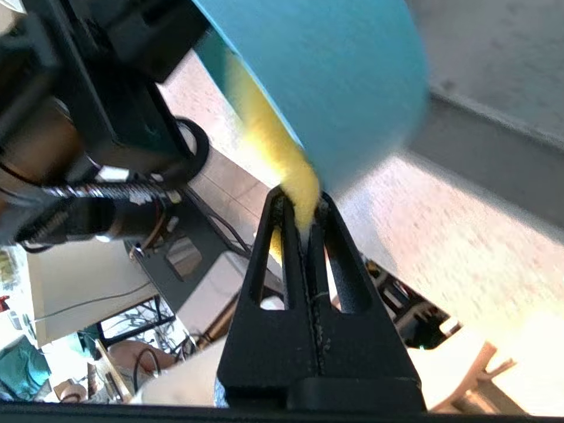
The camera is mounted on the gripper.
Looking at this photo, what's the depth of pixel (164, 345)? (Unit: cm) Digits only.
236.2
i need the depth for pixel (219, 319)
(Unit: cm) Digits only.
52.0
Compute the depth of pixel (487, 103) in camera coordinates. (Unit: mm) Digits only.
449
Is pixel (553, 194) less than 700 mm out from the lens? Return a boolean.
true
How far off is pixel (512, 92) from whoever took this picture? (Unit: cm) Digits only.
43.1
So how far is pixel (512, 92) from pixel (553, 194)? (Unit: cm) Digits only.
16.8
